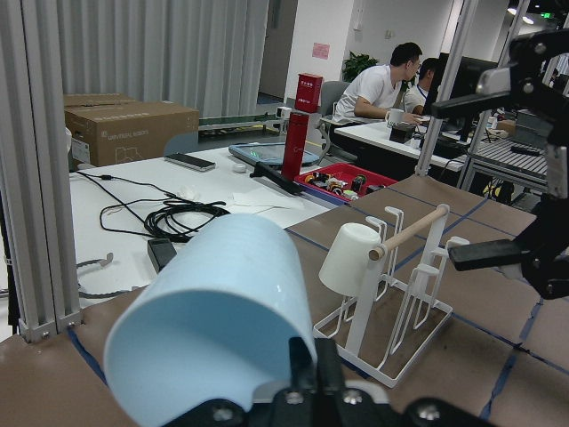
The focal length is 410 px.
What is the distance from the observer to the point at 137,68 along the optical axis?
3.641 meters

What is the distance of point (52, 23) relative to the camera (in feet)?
1.268

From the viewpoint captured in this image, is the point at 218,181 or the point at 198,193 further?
the point at 218,181

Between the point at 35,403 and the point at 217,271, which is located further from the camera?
the point at 35,403

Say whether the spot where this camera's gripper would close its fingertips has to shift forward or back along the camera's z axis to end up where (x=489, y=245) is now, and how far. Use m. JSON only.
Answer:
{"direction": "forward", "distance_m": 0.112}

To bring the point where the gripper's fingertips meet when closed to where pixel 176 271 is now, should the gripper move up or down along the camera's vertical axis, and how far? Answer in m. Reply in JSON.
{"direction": "up", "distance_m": 0.037}

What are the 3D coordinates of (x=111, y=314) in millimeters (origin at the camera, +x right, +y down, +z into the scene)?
(-242, 137, 569)

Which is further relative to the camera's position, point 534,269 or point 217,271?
point 534,269

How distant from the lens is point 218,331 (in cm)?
18.2

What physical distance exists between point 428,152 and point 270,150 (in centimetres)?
56.3

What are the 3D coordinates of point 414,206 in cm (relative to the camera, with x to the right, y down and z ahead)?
(35.3, -2.3, 113.6)

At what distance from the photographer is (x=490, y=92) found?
214 millimetres

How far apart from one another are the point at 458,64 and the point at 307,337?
127.4 centimetres

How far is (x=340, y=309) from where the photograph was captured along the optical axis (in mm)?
647

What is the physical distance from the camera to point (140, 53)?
361.5 cm

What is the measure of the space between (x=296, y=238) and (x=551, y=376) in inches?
19.16

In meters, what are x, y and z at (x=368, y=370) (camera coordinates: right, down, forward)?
(0.108, 0.205, 0.544)

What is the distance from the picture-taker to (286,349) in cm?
17.8

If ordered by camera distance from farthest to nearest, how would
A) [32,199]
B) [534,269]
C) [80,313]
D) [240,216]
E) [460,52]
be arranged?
[460,52]
[80,313]
[32,199]
[534,269]
[240,216]

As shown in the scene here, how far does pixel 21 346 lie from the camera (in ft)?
1.610

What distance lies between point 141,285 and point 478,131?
5.243 feet

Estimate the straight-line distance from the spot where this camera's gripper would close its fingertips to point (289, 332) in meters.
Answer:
0.021

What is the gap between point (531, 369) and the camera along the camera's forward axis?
60.4 centimetres

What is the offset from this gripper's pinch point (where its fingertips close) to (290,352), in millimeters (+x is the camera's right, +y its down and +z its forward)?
(-11, -9, -15)

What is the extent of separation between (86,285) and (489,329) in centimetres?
69.8

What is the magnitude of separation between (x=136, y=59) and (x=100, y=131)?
1255mm

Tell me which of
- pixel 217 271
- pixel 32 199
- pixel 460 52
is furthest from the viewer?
pixel 460 52
